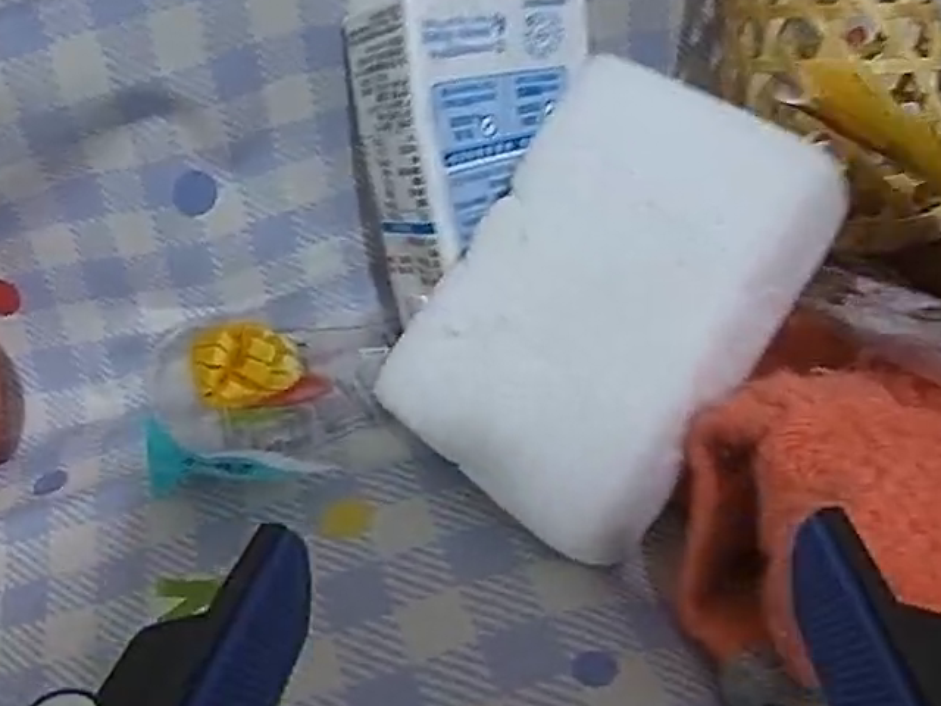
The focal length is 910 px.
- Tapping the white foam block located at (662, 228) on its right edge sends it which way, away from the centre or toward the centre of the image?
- Toward the centre
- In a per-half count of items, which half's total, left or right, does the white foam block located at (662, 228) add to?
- Right
